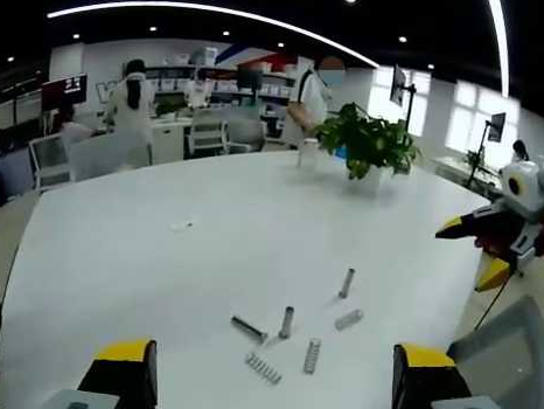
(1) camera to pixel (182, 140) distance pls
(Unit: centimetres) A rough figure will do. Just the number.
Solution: 283
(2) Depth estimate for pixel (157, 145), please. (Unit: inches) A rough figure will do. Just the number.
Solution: 106
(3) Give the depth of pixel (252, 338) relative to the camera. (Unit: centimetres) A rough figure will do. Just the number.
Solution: 31
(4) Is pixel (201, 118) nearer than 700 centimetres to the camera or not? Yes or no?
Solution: yes
